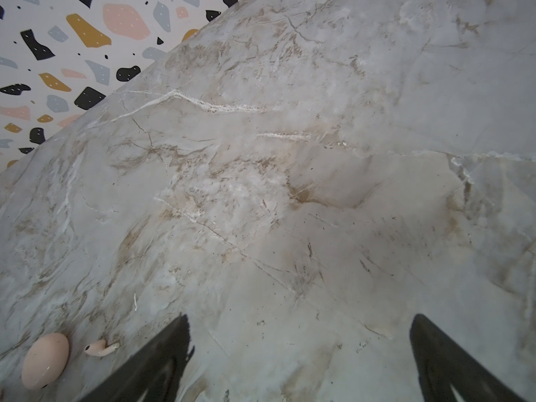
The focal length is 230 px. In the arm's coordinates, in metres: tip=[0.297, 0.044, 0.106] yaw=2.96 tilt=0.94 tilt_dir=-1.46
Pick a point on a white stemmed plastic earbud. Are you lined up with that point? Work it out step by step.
White stemmed plastic earbud: at (95, 349)
Going straight down, the gripper lands at: (341, 316)
Offset right in the picture ~ -0.260 m
Offset up in the picture ~ -0.031 m
Picture right, in the arm's axes = (cos(yaw), sin(yaw)) = (cos(2.96), sin(2.96)) = (-0.984, 0.181)
Picture up, in the arm's axes = (-sin(yaw), cos(yaw)) = (-0.181, -0.984)
Move = offset right * picture right + offset up * picture up = -0.260 * (-0.984, 0.181) + (-0.031) * (-0.181, -0.984) = (0.261, -0.017) m
Target = tip + move = (0.297, 0.044) + (0.261, -0.017) = (0.558, 0.027) m
Distance to move = sqrt(0.261**2 + (-0.017)**2) = 0.262 m
Lined up (within 0.02 m)? 0.262 >= 0.02, so no
